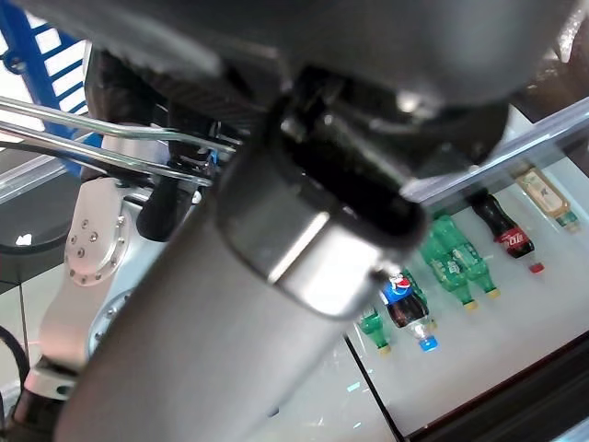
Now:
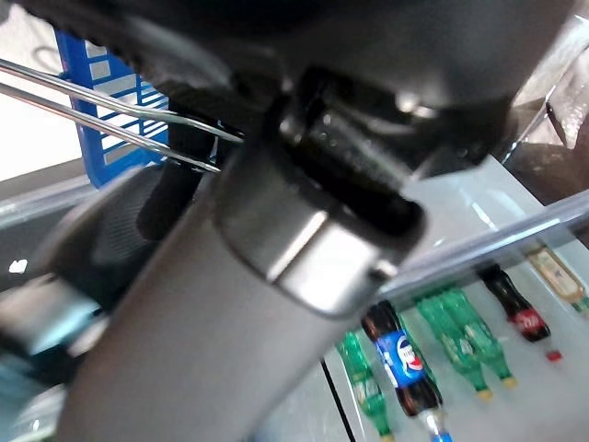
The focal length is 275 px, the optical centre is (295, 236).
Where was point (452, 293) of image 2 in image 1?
[441, 220]
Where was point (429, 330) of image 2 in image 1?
[419, 256]
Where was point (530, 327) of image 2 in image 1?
[515, 244]
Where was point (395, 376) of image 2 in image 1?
[385, 295]
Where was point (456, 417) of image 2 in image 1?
[443, 328]
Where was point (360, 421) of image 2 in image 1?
[360, 338]
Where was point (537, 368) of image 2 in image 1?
[520, 280]
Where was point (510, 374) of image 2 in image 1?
[494, 287]
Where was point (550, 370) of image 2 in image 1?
[532, 281]
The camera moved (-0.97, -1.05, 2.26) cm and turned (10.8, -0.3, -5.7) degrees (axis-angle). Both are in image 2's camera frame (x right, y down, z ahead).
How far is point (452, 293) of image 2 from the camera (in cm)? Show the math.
In image 1: (441, 220)
Lens distortion: small
Without the rotation = (441, 220) rotated by (-10.8, 0.3, 5.7) degrees = (443, 287)
Shift in x = 443 - 452 = -9 px, too small to triangulate
Depth by eye ~ 66.9 cm
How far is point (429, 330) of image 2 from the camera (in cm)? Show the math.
In image 1: (419, 256)
Lens distortion: small
Without the rotation = (419, 256) rotated by (-10.8, 0.3, 5.7) degrees = (420, 323)
Shift in x = 420 - 429 = -9 px, too small to triangulate
Depth by eye ~ 66.9 cm
